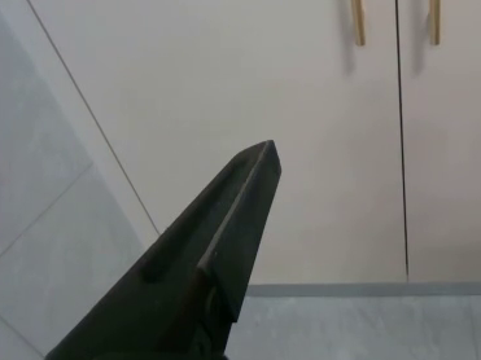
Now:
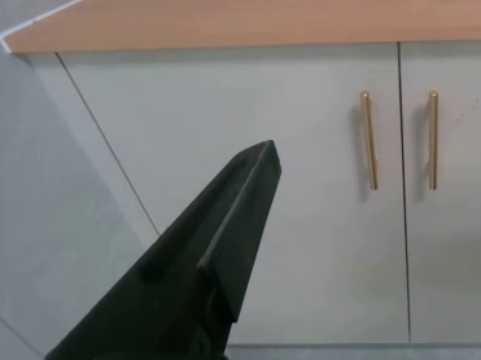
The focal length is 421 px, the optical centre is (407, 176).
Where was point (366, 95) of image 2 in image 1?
out of view
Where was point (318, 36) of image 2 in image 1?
out of view
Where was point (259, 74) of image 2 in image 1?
out of view
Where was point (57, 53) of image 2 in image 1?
out of view
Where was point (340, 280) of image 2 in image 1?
[323, 192]
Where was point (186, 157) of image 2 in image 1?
[126, 5]
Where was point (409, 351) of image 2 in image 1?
[407, 299]
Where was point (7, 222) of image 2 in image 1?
out of view
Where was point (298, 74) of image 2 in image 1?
out of view
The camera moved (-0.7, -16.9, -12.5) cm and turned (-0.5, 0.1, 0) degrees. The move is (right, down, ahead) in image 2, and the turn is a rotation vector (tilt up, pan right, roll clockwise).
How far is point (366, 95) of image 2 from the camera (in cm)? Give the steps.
In image 1: out of view, so can't triangulate
Estimated depth ≈ 49.1 cm
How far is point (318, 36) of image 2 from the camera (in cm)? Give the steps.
In image 1: out of view, so can't triangulate
Estimated depth ≈ 46.8 cm
